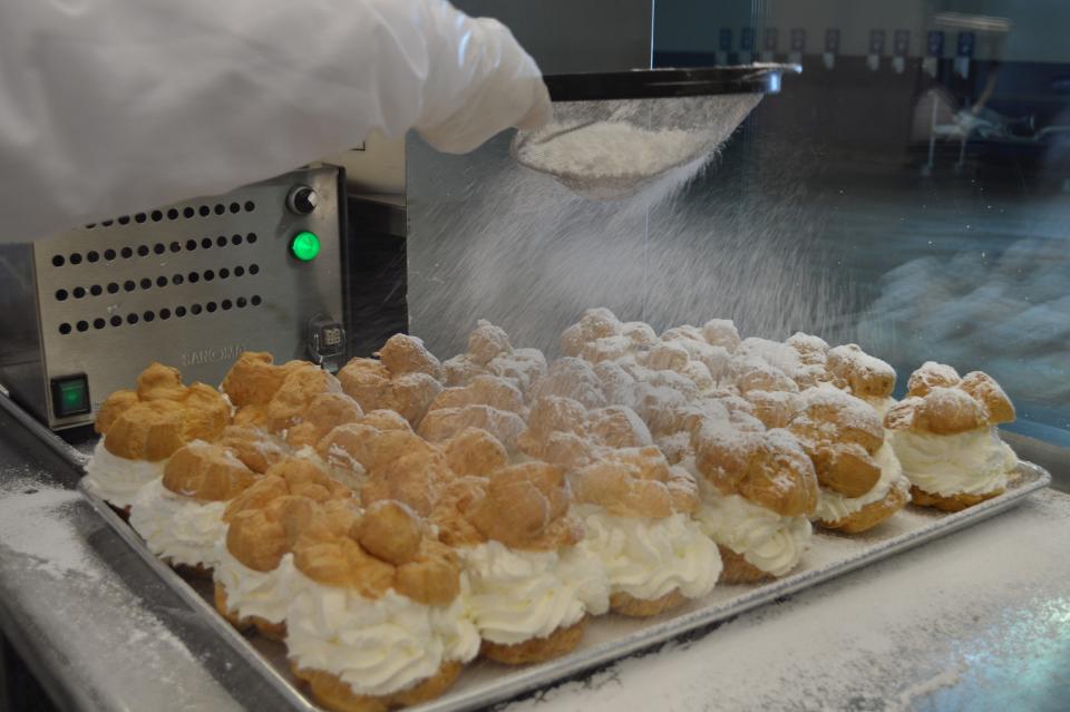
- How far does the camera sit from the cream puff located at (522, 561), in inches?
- That's 35.0 inches.
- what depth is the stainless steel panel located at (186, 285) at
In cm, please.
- Depth: 120.3 centimeters.
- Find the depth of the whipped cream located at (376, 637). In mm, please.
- Around 834 millimeters.
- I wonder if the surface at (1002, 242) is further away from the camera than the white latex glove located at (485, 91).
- Yes
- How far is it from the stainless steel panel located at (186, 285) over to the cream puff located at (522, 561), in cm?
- Best guess: 42.1 centimeters.
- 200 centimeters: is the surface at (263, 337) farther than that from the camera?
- No
